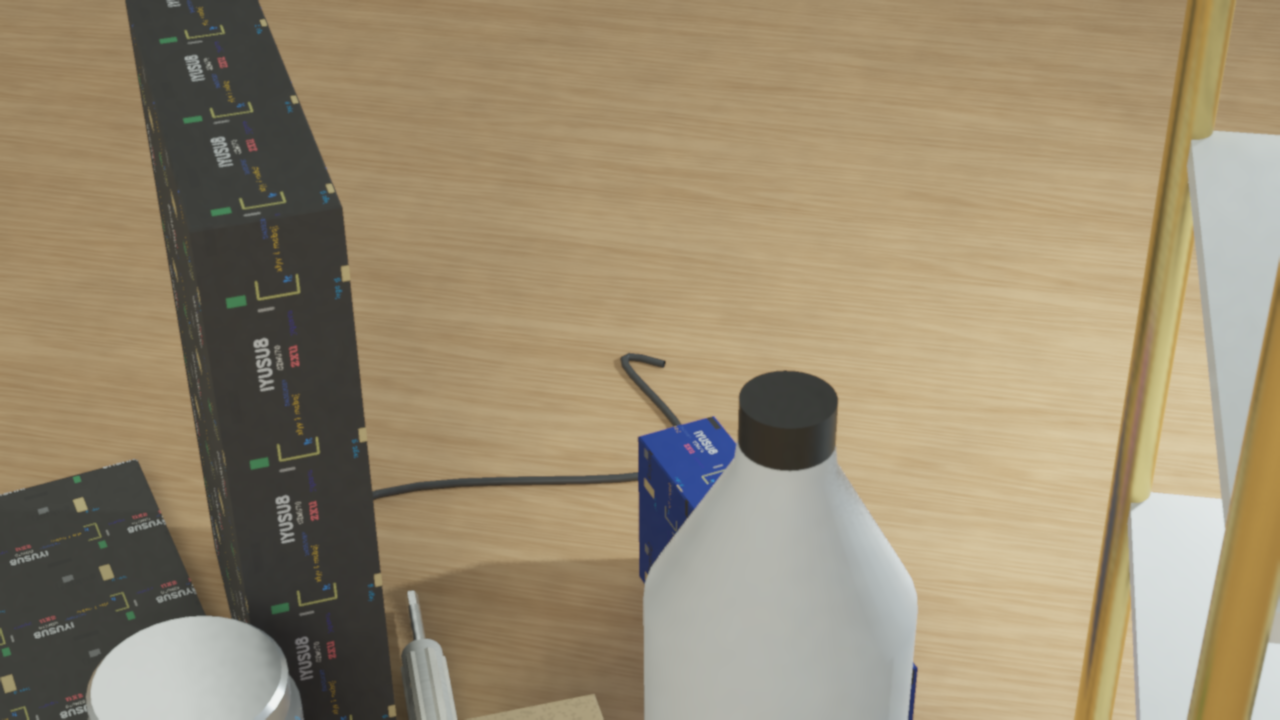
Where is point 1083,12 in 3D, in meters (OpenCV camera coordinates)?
(0.340, -0.266, 1.555)

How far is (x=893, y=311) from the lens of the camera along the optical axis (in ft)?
3.983

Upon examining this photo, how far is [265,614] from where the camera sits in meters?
0.808

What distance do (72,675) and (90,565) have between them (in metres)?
0.079

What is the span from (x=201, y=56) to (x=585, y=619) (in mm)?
338

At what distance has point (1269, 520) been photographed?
0.476m

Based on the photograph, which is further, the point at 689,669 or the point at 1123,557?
the point at 1123,557

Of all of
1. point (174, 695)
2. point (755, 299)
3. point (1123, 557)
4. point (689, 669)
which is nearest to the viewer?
point (689, 669)

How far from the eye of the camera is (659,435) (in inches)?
38.01

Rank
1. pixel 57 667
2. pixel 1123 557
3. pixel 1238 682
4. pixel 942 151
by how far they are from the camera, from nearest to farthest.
pixel 1238 682
pixel 1123 557
pixel 57 667
pixel 942 151

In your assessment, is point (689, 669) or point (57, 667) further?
point (57, 667)

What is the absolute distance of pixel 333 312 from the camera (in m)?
0.742

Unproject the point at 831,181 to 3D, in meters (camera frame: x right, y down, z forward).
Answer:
(0.127, -0.118, 1.344)

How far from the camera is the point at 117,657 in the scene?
2.494ft

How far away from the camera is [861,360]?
1.172 metres

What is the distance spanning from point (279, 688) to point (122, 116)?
77.6cm

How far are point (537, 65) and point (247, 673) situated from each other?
810mm

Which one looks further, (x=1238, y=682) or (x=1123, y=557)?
(x=1123, y=557)

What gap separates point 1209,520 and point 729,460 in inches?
9.62

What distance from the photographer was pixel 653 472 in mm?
957

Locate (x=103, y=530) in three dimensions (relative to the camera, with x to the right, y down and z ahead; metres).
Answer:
(-0.273, 0.087, 1.034)

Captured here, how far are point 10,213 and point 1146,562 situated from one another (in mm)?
834

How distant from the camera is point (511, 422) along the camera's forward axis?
112.5 centimetres
